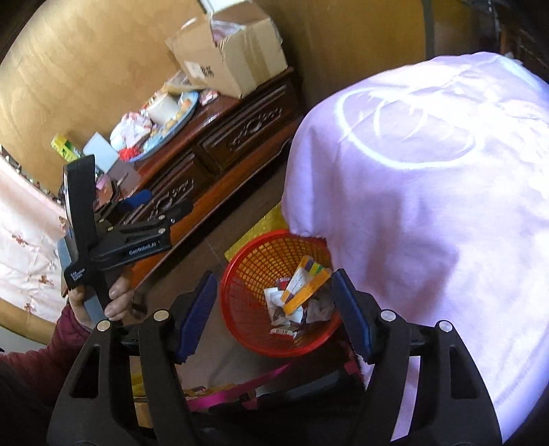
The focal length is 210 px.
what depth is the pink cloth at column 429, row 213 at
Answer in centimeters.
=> 12.1 centimeters
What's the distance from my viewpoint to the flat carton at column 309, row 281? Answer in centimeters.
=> 36.3 centimeters
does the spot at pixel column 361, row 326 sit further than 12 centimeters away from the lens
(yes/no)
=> no
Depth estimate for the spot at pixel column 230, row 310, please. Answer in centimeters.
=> 32.2 centimeters
